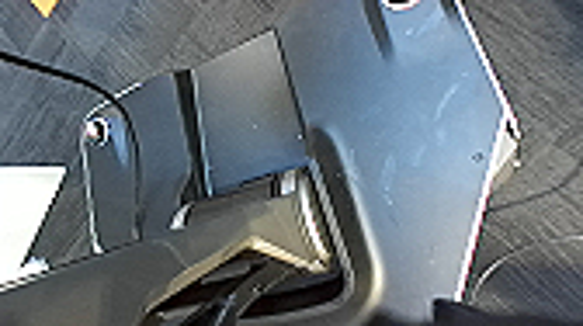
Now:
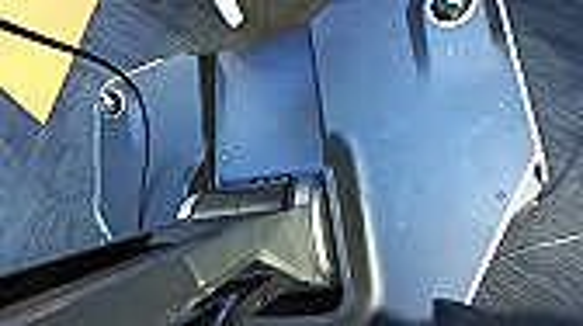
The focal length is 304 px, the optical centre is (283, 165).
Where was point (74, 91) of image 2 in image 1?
out of view
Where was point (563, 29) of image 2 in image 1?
out of view
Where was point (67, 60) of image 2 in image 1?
out of view
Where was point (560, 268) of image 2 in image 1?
[516, 223]
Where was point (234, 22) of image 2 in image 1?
out of view
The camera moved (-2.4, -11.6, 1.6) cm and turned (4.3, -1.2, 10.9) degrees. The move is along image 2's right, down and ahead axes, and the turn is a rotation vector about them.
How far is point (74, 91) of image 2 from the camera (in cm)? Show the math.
Same point in image 1: out of view, so can't triangulate
Depth by eye ≈ 94.6 cm
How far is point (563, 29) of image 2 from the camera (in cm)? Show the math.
Same point in image 1: out of view, so can't triangulate
Depth by eye ≈ 51.6 cm
